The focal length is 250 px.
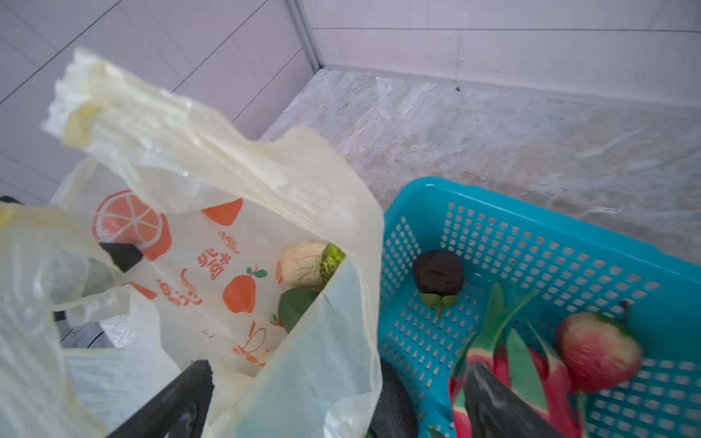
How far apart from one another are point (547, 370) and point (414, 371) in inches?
5.25

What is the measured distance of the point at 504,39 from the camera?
0.373 m

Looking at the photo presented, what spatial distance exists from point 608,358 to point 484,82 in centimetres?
41.5

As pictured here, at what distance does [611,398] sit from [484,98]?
0.419 meters

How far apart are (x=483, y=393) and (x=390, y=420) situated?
0.204 meters

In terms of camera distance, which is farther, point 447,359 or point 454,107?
point 454,107

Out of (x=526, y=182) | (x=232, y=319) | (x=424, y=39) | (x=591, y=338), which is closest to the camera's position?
(x=591, y=338)

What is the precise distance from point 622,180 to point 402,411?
0.368m

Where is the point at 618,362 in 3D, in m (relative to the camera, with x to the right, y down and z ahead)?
(0.219, 0.100, 0.194)

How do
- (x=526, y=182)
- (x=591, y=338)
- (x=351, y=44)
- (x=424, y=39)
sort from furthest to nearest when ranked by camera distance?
(x=351, y=44)
(x=424, y=39)
(x=526, y=182)
(x=591, y=338)

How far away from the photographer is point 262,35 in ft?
1.948

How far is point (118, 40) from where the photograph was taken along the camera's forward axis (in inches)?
17.37

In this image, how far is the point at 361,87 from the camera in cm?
57.6

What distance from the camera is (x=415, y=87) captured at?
0.508 metres

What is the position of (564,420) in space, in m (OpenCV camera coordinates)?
(0.160, 0.129, 0.175)

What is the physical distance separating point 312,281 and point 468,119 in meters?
0.367

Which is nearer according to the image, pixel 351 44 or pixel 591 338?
pixel 591 338

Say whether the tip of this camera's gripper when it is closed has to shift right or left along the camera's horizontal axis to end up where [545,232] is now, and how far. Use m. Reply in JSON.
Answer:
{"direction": "right", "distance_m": 0.178}

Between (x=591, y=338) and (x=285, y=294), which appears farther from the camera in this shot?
(x=285, y=294)

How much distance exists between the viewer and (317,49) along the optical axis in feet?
2.117

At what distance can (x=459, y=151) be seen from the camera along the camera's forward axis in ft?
1.320

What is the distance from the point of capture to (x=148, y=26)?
45.9 cm

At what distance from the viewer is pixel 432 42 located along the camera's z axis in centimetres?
44.2

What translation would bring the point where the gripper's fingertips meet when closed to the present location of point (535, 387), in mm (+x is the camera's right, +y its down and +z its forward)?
(141, 58, 84)

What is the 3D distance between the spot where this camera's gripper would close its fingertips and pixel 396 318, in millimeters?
245

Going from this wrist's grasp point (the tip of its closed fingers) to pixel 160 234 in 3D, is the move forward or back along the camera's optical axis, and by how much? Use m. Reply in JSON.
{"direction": "forward", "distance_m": 0.126}

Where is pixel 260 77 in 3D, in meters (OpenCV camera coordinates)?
(-0.211, -0.359, 0.629)
